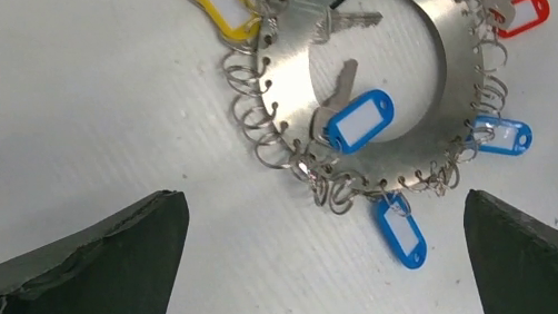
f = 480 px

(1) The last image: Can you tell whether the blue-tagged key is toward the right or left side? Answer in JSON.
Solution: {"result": "right"}
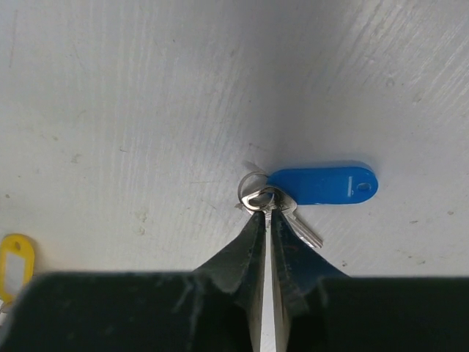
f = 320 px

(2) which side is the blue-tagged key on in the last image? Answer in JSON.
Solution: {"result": "right"}
